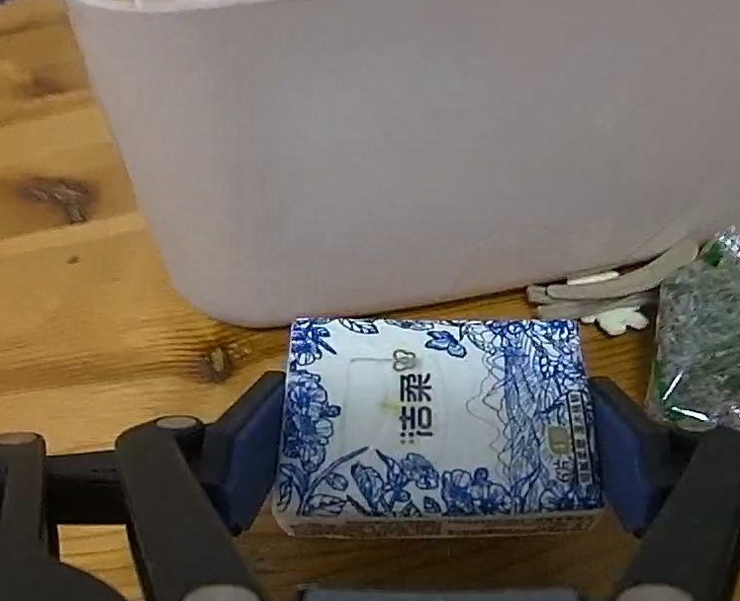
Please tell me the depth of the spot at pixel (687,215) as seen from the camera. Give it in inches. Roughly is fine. 8 inches
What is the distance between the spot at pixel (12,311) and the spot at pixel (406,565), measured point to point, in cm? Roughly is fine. 16 centimetres
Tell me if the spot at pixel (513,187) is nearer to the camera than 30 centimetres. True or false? true
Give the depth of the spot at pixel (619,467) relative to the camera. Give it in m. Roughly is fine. 0.12 metres
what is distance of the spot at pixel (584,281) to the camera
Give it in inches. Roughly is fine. 9 inches
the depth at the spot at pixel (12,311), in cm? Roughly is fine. 24 centimetres
